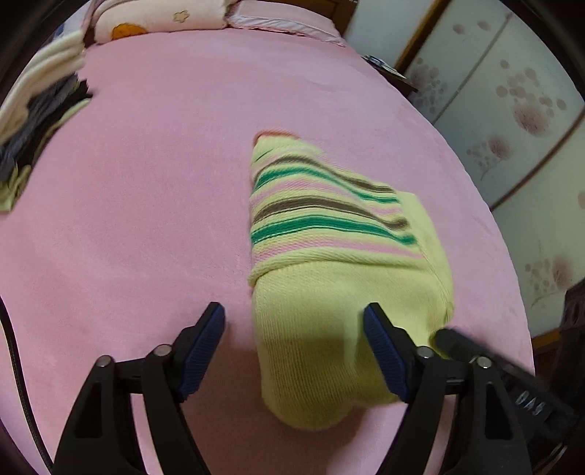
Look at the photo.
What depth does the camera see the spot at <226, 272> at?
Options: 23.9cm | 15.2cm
15.2cm
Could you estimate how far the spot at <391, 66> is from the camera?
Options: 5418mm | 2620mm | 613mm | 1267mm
1267mm
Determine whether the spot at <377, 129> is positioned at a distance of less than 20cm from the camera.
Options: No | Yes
No
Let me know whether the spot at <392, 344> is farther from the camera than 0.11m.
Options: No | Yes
No
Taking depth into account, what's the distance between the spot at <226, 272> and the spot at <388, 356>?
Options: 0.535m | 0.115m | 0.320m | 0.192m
0.115m
